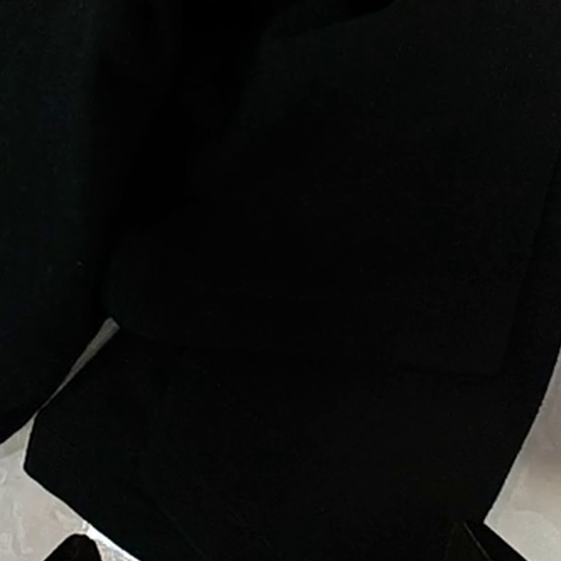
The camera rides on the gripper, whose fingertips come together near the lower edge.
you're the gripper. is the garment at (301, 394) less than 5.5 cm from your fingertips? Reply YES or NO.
YES.
